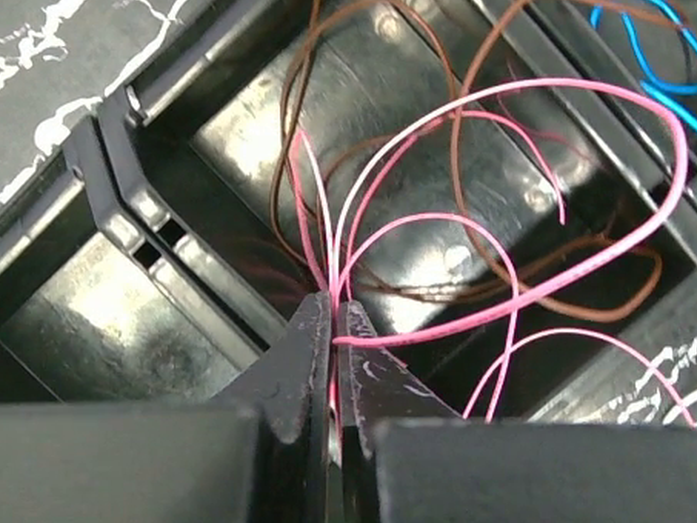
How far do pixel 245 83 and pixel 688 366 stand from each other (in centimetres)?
22.5

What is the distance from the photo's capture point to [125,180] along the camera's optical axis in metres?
0.18

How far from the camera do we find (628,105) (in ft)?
0.54

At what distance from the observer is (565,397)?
0.18 metres

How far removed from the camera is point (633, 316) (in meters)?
0.18

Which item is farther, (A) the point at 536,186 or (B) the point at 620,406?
(B) the point at 620,406

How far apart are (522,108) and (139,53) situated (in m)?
0.15

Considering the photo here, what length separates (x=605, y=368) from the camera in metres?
0.18

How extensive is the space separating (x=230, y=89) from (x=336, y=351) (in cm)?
15.2

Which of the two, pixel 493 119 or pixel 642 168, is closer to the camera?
pixel 642 168

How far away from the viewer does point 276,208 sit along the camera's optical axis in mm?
247

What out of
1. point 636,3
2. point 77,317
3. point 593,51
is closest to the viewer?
point 593,51

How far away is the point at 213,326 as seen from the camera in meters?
0.18

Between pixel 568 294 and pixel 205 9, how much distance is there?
0.16 metres

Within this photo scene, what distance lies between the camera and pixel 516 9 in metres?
0.16

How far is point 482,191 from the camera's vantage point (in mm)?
246

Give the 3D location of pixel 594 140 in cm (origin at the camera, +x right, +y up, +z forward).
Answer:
(7.0, 3.4, 16.8)

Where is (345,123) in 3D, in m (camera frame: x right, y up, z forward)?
(-0.001, 0.056, 0.241)

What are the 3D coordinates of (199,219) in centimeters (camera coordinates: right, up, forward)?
(-4.6, 1.3, 18.6)

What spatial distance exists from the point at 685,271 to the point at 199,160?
7.00 inches

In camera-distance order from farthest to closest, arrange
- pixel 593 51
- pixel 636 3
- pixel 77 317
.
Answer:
pixel 77 317 → pixel 636 3 → pixel 593 51

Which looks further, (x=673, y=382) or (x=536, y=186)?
(x=673, y=382)

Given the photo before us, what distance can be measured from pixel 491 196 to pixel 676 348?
0.11 metres
